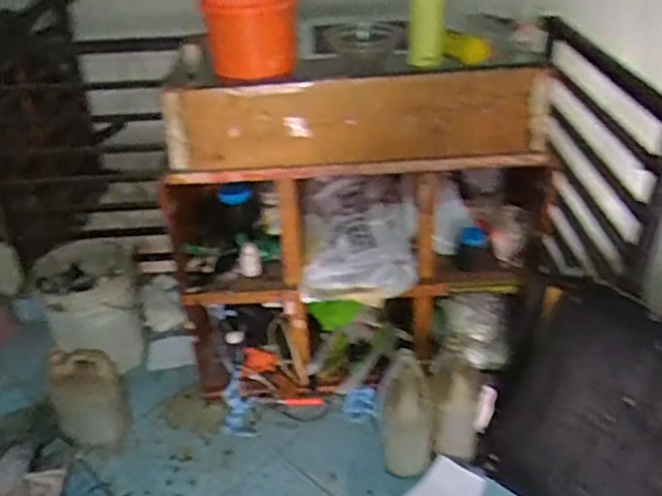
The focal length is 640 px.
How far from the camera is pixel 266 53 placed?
1.427 metres

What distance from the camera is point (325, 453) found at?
1686 millimetres

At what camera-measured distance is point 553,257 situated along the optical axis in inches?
78.66

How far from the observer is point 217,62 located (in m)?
1.526

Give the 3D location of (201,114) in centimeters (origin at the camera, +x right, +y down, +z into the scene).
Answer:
(-29.0, -29.9, 142.1)

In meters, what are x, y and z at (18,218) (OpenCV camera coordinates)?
(-1.107, -0.103, 2.227)

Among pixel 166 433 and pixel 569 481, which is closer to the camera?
pixel 569 481

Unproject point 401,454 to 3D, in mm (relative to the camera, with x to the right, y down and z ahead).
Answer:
(177, 520, 1600)

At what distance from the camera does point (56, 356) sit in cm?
159.8

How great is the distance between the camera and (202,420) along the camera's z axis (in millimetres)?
1823

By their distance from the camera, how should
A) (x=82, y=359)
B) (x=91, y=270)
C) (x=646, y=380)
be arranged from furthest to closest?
(x=91, y=270) > (x=82, y=359) > (x=646, y=380)

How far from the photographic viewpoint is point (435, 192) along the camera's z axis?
1.696 m

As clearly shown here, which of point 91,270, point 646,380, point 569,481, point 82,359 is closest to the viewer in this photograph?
point 646,380

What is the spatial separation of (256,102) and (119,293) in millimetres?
826

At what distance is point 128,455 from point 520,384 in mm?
1047

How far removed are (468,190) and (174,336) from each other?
109.7cm

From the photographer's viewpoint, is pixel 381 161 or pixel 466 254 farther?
pixel 466 254

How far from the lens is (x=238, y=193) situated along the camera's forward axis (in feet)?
5.718

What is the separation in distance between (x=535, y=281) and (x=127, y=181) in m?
1.476

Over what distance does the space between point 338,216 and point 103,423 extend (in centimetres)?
84.9

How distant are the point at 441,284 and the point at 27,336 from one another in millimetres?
1374

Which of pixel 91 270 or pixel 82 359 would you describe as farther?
pixel 91 270

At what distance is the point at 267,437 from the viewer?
1786 mm
